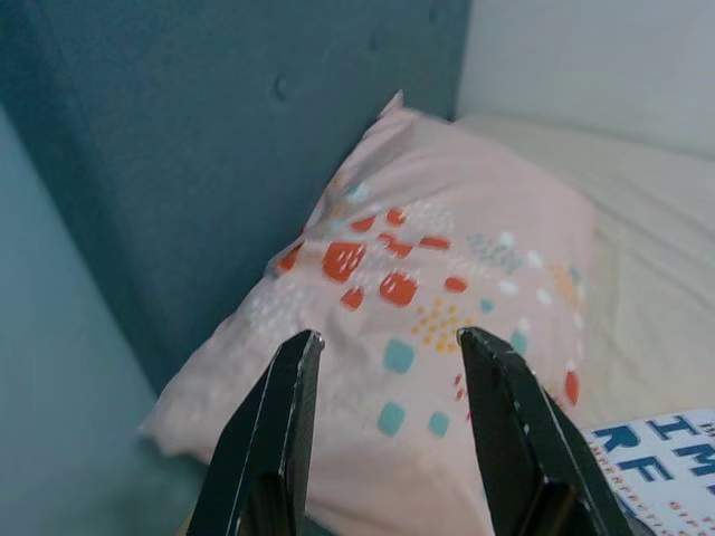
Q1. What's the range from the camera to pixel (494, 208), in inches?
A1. 21.6 inches

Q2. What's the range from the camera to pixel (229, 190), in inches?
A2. 17.9 inches

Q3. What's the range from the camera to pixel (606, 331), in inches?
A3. 23.1 inches

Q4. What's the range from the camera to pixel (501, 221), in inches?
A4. 20.9 inches

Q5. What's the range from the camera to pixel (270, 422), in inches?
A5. 3.0 inches

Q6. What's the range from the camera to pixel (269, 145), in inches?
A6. 19.2 inches

